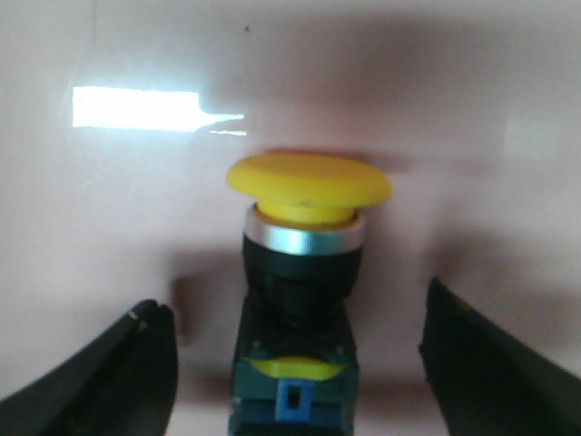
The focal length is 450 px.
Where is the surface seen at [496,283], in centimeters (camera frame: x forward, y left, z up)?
(14.0, -6.5, -2.4)

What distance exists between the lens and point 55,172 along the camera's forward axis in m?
0.127

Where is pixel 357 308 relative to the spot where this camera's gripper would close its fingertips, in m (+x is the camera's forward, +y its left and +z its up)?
(0.024, -0.019, 0.000)

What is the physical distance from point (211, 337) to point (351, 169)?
73 millimetres

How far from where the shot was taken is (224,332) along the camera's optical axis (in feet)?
0.461

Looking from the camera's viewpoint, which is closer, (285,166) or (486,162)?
(285,166)

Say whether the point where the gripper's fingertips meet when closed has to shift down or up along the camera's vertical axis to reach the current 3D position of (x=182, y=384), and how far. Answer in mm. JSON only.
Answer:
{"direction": "down", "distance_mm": 25}

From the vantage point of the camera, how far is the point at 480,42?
123 mm

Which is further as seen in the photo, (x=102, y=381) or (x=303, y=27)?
(x=303, y=27)

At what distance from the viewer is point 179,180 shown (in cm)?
12.9

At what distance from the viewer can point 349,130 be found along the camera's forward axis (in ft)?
0.417

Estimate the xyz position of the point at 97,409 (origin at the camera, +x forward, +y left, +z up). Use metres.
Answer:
(0.077, 0.032, -0.034)

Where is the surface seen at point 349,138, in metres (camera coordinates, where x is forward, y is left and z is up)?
(0.128, -0.018, 0.020)

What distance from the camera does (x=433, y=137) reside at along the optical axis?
12.9 cm

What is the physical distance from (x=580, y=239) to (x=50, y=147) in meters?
0.158

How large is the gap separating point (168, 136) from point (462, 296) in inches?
3.99

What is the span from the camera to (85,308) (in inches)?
5.38

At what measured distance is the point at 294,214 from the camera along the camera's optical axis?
3.79 inches

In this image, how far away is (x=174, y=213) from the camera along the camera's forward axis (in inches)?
5.15

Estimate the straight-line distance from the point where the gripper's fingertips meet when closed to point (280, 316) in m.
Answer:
0.020

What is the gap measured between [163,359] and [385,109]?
3.46 inches

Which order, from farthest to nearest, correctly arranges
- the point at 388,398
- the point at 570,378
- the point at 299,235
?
1. the point at 388,398
2. the point at 299,235
3. the point at 570,378

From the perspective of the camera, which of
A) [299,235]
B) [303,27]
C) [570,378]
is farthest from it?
[303,27]

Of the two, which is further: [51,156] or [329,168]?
[51,156]

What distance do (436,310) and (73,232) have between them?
102 mm

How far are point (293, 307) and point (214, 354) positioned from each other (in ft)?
0.186

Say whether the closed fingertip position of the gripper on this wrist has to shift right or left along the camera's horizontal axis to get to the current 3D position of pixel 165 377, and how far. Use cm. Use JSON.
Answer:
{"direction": "left", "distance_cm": 3.3}
